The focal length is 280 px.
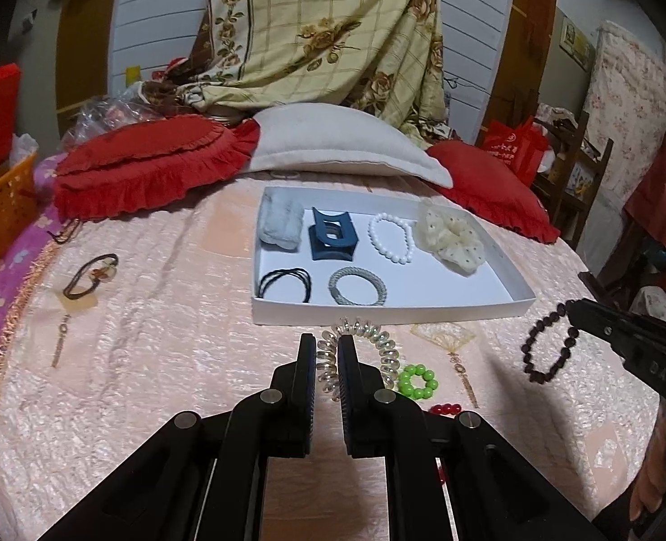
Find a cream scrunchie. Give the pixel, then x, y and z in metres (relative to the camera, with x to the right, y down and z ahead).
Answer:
[451,239], at (0.156, -0.041, 0.341)

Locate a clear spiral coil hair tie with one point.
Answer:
(364, 342)

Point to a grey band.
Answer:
[357,286]

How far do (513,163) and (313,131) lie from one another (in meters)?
1.022

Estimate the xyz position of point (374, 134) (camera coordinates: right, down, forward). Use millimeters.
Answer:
(76, -247, 457)

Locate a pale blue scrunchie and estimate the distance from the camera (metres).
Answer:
[281,225], 0.283 metres

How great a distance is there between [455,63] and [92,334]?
4.842 ft

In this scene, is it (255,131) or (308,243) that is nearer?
(308,243)

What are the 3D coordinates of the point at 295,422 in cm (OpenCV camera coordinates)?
(-1.1, 4.5, 7.2)

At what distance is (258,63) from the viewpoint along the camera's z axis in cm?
73.1

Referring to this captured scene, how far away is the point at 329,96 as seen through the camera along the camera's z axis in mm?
751

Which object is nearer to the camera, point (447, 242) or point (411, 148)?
point (447, 242)

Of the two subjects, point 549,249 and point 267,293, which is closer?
point 267,293

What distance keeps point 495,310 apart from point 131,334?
0.366m

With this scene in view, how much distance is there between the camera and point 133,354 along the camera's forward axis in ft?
0.576

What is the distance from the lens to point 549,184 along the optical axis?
94.3 cm

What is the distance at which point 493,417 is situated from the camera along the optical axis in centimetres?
19.2

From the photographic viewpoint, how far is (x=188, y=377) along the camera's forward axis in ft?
0.580

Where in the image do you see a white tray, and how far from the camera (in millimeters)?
(418,312), 245 millimeters

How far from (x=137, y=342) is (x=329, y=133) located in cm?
41.9

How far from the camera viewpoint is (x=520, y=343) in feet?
0.868

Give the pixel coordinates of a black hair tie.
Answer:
(286, 283)

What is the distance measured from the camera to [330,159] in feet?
1.422
